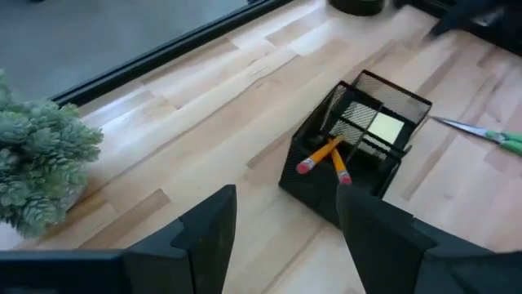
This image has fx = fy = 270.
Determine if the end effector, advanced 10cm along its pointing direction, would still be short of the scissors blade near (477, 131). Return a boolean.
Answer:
true
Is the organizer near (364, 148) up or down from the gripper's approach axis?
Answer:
down
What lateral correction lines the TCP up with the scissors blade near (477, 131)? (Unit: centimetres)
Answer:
30.8cm to the right
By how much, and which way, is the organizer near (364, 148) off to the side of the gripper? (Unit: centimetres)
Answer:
12.1cm to the right
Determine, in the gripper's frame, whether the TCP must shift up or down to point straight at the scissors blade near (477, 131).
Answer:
down
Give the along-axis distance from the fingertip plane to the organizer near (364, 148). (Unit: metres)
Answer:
approximately 0.226m
